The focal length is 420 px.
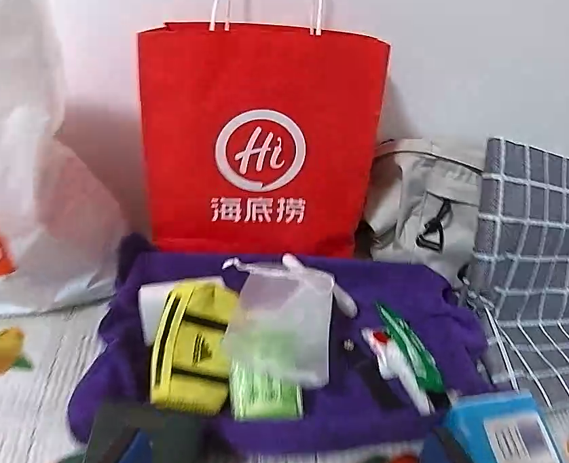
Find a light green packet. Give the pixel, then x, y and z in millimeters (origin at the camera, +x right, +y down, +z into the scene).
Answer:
(263, 396), at (-16, 126, 303)

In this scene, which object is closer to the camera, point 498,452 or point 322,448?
point 498,452

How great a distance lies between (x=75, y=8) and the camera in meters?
0.395

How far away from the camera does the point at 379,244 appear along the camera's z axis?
1.716 ft

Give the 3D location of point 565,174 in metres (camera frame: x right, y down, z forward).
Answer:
(0.334, -0.088, 0.422)

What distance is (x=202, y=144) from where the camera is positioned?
1.280ft

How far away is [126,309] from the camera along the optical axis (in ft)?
1.179

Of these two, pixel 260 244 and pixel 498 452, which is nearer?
pixel 498 452

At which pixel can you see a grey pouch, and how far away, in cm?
(423, 198), 46.8 cm

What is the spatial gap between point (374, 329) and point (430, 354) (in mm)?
64

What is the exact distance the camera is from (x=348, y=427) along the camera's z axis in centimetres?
29.1

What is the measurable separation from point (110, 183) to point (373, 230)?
337mm

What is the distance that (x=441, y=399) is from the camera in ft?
1.088

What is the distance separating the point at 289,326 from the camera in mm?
358

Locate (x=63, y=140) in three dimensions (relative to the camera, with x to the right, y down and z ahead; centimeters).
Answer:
(-27.7, -12.9, 47.4)

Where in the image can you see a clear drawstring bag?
(287, 328)

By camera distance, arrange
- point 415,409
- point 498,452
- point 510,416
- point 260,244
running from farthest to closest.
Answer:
point 260,244, point 415,409, point 510,416, point 498,452

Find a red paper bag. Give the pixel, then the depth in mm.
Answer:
(263, 137), 392 mm

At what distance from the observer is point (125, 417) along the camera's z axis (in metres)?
0.249

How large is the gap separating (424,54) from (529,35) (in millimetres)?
170

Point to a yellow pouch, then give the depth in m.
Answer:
(189, 351), 0.335 m

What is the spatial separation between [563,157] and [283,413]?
43.1cm
